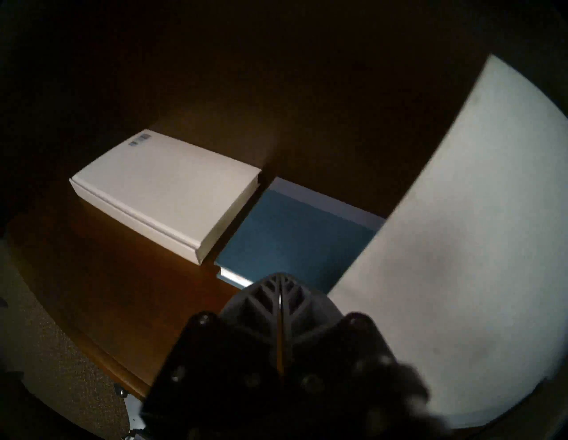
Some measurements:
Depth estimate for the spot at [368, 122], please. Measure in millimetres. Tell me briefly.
Roughly 215 mm from the viewpoint.

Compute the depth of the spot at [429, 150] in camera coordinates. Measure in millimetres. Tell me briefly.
Looks like 207 mm.

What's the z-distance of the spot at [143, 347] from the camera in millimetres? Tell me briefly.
Looks like 182 mm.

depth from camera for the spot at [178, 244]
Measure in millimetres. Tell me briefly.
The depth is 228 mm.

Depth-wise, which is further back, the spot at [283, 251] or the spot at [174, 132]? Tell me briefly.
The spot at [174, 132] is the more distant one.

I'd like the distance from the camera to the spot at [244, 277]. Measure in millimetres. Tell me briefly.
Maybe 211 mm.

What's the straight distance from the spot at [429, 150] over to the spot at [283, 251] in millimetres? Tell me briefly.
188 mm

